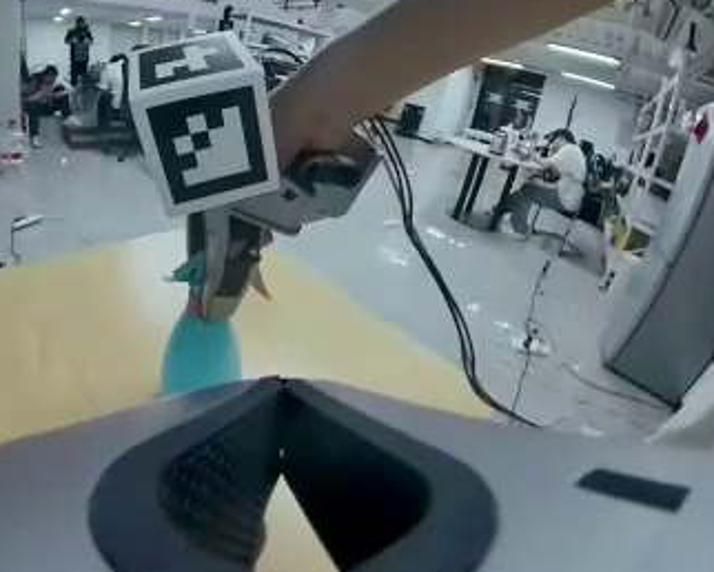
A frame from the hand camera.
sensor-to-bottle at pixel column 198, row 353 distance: 28.9 cm.
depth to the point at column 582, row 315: 241.7 cm.
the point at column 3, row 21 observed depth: 115.1 cm.
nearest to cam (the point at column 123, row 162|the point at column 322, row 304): The point at column 322, row 304.
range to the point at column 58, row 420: 25.2 cm.
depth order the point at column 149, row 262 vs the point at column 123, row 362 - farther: The point at column 149, row 262.
